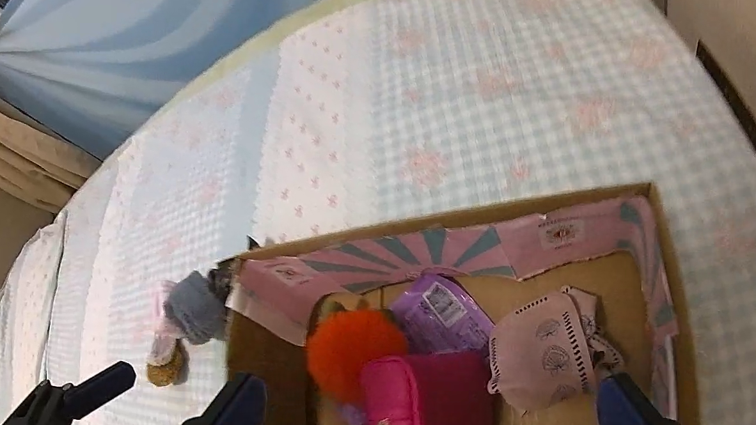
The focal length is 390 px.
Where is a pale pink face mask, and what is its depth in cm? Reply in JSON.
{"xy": [547, 355], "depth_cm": 22.2}
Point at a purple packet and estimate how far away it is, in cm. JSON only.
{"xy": [441, 310], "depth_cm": 29.6}
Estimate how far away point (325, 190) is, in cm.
39.1
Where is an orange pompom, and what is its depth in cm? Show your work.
Position in the image: (351, 350)
Edges: (319, 390), (385, 311)
Size in the image = √((385 − 319)² + (390 − 311)²) = 103 px
Actual size ≈ 7.3 cm
Depth = focal length × actual size ÷ size in the image = 390 × 7.3 ÷ 103 = 27.6 cm
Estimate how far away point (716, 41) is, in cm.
40.2
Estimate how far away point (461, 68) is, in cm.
37.3
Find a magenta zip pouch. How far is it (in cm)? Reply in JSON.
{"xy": [428, 407], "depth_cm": 20.7}
